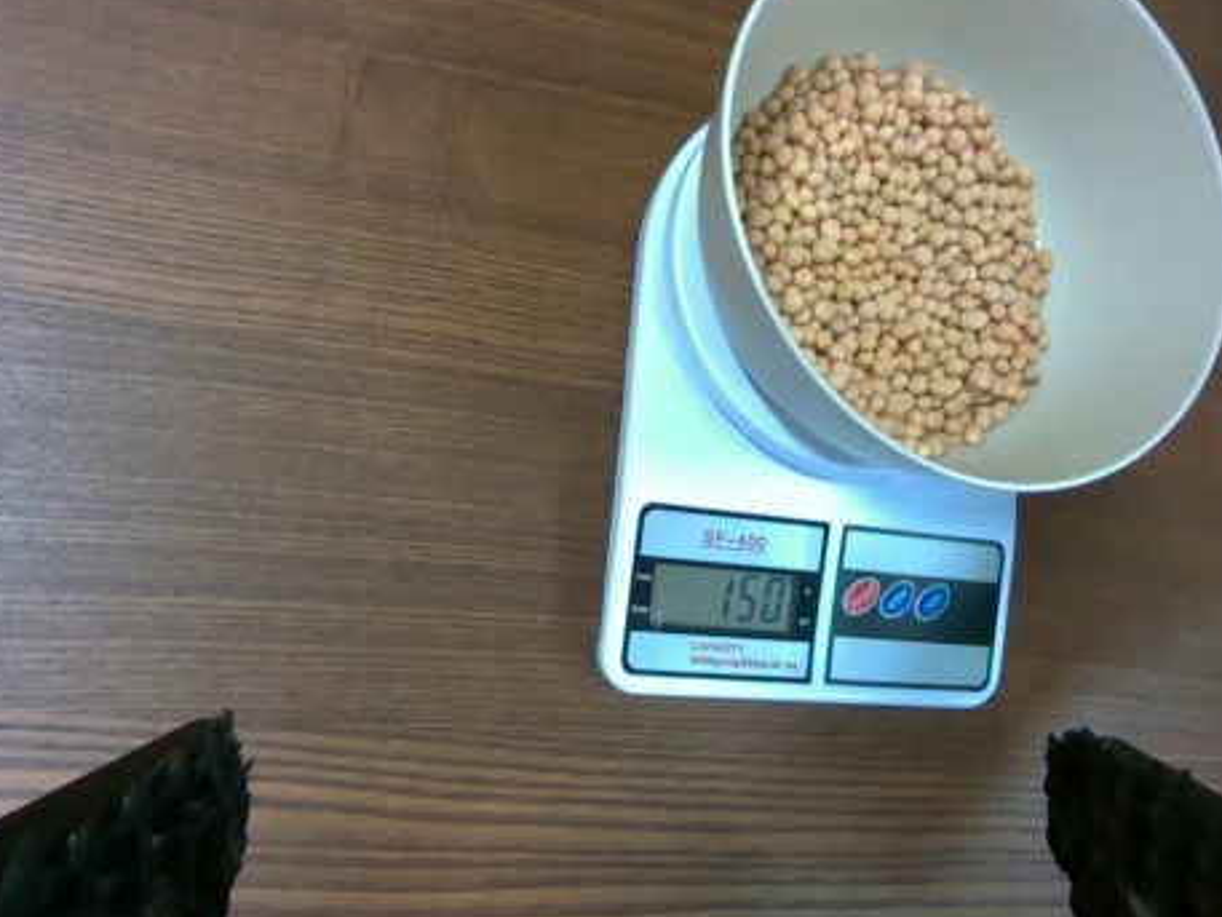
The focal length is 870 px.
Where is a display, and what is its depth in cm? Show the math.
Pixel: (704, 597)
Opposite edges: (654, 595), (793, 601)
Span in the image = √((793 - 654)² + (601 - 595)²) = 139 px
Physical span ≈ 4.8 cm
Depth = focal length × physical span / span in the image = 870 × 4.8 / 139 = 30.0 cm
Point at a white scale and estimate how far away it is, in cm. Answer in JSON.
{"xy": [806, 568], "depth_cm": 29.6}
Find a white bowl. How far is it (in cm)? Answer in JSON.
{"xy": [1054, 49], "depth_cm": 27.7}
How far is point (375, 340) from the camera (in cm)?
28.0
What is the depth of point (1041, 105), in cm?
29.1
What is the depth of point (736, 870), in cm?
29.7
